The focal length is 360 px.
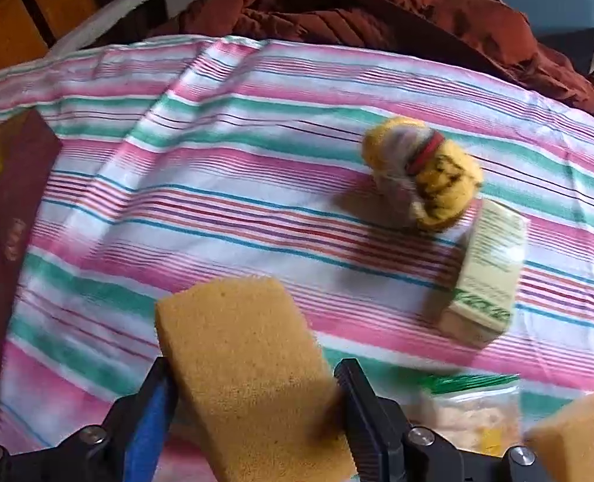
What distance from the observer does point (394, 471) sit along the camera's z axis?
0.067m

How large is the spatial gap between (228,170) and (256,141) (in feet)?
0.105

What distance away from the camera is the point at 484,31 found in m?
0.308

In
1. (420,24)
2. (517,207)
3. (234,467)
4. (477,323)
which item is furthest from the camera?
(420,24)

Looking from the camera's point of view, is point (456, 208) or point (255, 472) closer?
point (255, 472)

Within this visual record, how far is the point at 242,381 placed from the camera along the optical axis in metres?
0.100

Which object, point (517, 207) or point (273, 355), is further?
point (517, 207)

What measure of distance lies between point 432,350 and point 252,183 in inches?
5.63

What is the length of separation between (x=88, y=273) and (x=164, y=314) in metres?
0.134

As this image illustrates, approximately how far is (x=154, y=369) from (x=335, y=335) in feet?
0.304

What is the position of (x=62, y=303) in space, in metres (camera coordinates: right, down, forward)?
(-0.152, 0.040, 0.198)

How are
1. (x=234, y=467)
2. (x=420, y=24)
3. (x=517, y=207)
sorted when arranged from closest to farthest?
(x=234, y=467)
(x=517, y=207)
(x=420, y=24)

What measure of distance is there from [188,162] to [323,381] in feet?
0.614

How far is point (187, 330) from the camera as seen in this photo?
0.346 feet

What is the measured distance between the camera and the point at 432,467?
62 millimetres

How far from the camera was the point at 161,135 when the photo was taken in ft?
0.880

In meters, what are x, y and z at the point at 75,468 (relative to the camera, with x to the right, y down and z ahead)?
(-0.045, 0.048, 0.054)

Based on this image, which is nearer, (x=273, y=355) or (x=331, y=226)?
(x=273, y=355)

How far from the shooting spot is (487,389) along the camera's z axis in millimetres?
132

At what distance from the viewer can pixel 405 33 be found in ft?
1.020

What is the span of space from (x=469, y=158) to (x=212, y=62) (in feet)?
0.845

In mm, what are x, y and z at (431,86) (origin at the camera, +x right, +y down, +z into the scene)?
(108, -121, 253)

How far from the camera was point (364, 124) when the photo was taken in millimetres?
242
